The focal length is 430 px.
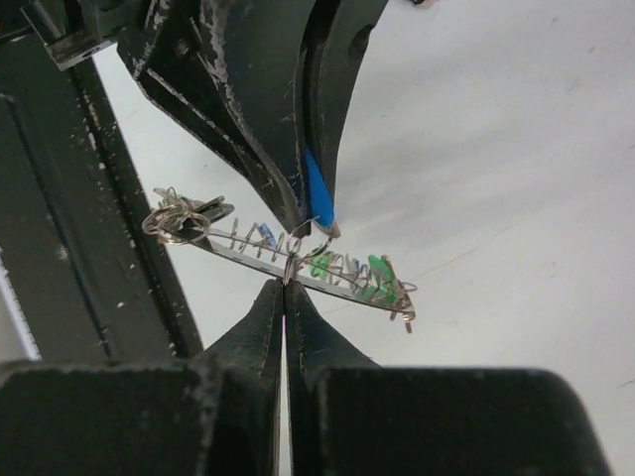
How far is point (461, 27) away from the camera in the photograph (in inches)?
16.50

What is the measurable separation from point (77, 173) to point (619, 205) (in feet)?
1.739

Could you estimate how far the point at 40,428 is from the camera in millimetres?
30

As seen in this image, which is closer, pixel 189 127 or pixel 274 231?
pixel 189 127

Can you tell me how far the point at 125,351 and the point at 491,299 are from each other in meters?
0.360

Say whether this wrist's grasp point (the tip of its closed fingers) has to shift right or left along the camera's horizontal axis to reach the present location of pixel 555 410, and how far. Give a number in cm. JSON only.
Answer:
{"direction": "right", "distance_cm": 3.0}

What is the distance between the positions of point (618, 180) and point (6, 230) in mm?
594

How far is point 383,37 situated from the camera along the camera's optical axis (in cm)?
41.0

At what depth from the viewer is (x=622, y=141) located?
0.447 metres

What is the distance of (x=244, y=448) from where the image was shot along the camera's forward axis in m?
0.045

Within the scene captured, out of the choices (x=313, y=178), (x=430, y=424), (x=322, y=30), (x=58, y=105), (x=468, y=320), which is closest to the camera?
(x=430, y=424)

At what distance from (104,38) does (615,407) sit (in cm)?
55.6

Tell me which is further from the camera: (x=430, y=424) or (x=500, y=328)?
(x=500, y=328)

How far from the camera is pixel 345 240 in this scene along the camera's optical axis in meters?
0.415

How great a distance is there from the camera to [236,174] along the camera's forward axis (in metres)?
0.398

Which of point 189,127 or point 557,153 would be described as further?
point 557,153

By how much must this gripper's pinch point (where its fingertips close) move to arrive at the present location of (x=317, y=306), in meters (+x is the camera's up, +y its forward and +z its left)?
(-0.049, 0.267, -0.011)

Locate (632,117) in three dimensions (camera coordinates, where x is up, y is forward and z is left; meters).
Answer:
(0.120, 0.447, -0.314)

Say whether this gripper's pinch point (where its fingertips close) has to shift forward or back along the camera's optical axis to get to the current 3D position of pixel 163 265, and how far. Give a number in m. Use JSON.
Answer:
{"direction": "forward", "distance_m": 0.248}

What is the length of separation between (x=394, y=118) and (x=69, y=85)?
30.3cm

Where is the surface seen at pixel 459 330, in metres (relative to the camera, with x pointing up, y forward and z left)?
(-0.092, 0.435, -0.141)

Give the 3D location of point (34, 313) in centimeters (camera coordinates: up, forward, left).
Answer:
(-7.0, 37.4, 26.3)

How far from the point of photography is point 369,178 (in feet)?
1.362

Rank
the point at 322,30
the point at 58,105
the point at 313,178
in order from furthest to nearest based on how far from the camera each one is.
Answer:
the point at 58,105 > the point at 313,178 > the point at 322,30

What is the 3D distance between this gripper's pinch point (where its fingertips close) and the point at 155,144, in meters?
0.295

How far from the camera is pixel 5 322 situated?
37.2 centimetres

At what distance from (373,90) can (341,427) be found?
0.411 meters
